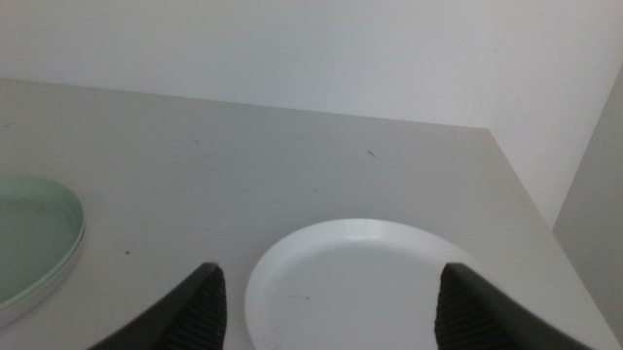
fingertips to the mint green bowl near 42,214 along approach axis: 10 in
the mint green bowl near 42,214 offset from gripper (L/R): left: 10 in
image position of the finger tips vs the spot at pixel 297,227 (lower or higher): lower
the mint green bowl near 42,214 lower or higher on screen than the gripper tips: higher
